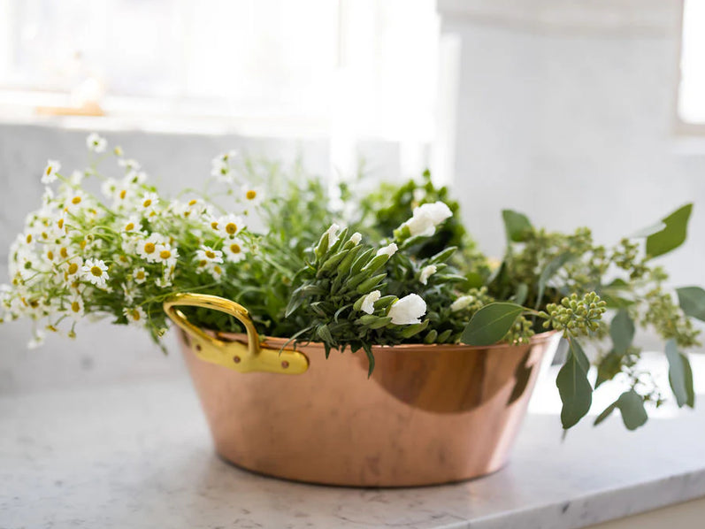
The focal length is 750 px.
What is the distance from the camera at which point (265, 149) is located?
109 cm

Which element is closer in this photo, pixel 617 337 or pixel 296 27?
pixel 617 337

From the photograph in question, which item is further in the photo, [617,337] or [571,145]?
[571,145]

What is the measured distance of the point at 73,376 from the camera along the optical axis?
100 cm

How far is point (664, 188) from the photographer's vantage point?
1.29m

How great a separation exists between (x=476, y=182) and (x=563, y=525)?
0.72 meters

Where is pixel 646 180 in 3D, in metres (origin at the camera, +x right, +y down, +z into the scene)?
(0.51, -0.15, 1.29)

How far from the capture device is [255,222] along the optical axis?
1.11 m

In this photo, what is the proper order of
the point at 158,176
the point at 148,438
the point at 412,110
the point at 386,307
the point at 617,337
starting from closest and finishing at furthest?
the point at 386,307 → the point at 617,337 → the point at 148,438 → the point at 158,176 → the point at 412,110

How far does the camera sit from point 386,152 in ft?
3.87

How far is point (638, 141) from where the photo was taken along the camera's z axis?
4.24 feet

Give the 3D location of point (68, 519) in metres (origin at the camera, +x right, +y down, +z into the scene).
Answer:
(-0.22, 0.20, 0.59)

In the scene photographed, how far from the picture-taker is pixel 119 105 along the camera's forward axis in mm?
1112

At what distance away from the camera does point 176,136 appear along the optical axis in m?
1.03

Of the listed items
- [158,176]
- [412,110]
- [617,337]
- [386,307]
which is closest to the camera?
[386,307]

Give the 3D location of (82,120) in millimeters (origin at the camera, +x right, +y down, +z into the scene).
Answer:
(-356, -190, 986)

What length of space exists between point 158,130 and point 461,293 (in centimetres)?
53

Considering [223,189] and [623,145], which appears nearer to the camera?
[223,189]

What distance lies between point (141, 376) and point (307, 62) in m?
0.57

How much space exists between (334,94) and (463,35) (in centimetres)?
24

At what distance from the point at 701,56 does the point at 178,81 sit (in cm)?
91

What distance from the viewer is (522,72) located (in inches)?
50.7

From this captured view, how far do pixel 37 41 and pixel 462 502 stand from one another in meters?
0.86
